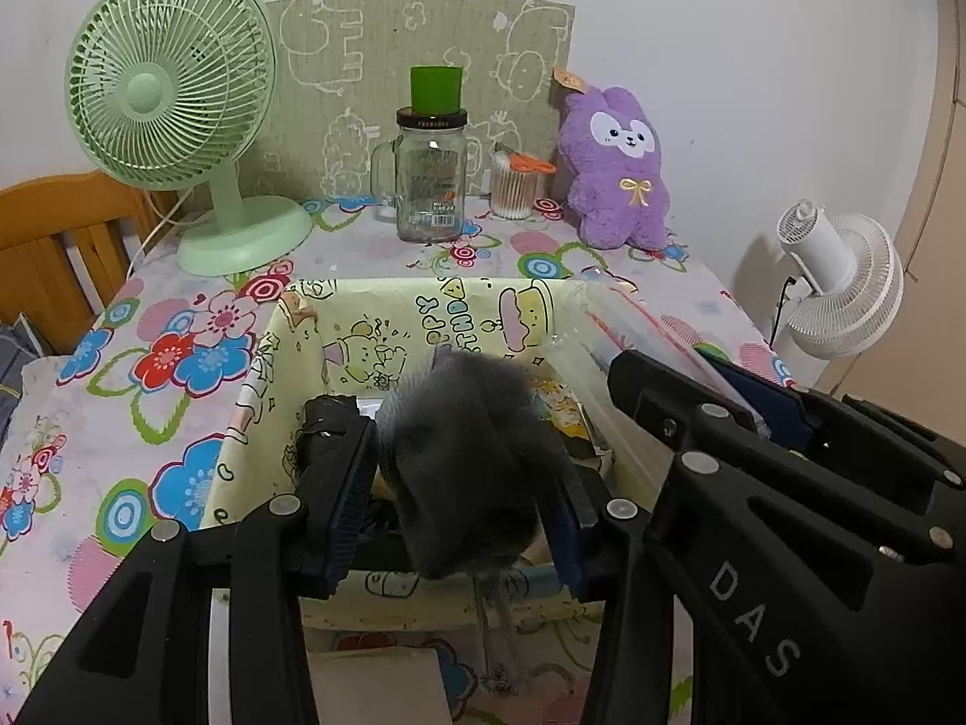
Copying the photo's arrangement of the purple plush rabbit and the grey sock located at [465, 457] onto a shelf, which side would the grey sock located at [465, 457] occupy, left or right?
left
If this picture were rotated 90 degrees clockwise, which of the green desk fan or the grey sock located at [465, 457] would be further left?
the grey sock
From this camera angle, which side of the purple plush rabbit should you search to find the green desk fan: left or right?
left
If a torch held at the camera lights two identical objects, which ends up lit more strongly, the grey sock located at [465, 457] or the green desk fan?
the grey sock
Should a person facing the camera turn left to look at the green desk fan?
no
